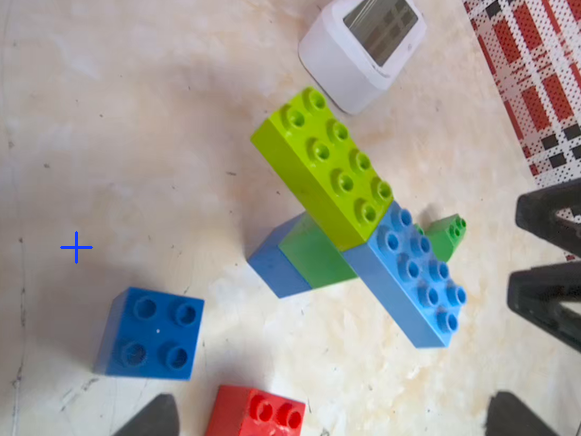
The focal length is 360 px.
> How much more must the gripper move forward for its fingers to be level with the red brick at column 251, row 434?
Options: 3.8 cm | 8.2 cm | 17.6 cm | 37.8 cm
3.8 cm
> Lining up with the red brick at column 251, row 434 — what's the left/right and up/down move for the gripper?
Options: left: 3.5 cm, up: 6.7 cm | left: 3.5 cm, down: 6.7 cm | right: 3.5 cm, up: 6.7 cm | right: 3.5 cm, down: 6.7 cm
left: 3.5 cm, down: 6.7 cm
